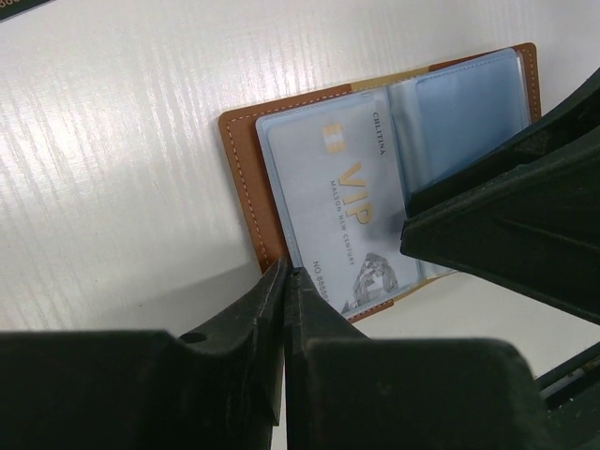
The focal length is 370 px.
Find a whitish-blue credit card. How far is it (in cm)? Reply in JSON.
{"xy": [330, 150], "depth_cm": 14.9}
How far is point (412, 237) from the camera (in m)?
0.144
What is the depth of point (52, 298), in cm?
13.1
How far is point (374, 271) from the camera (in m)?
0.165
